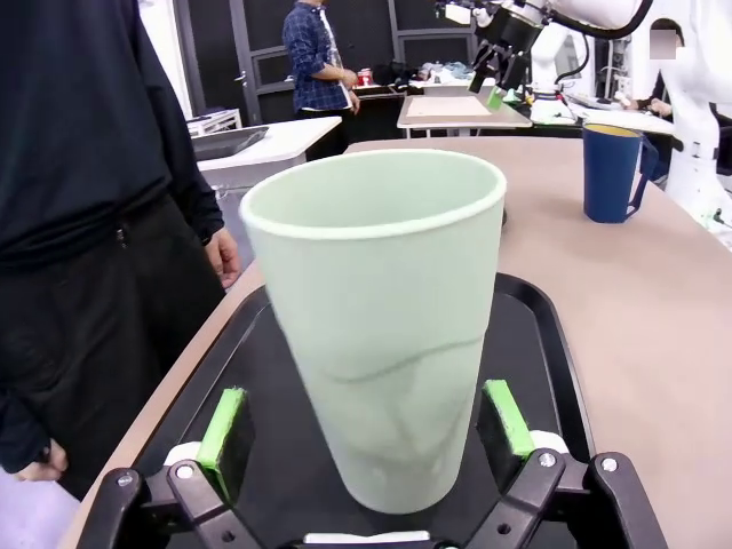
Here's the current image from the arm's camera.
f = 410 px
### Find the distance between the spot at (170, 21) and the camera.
4033 millimeters

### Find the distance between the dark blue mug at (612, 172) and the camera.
422 millimeters

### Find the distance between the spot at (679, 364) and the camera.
244 millimeters

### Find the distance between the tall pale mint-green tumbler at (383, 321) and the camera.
114 millimeters

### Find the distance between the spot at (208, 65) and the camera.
4494 millimeters

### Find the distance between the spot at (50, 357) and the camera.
309 millimeters

